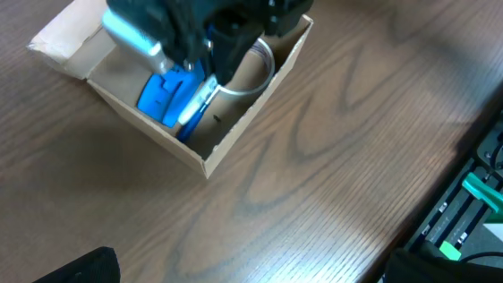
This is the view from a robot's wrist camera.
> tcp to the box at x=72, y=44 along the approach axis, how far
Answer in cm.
32.3
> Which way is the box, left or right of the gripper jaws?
left
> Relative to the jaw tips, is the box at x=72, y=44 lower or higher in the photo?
higher
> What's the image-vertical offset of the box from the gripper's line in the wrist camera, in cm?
up by 4.5
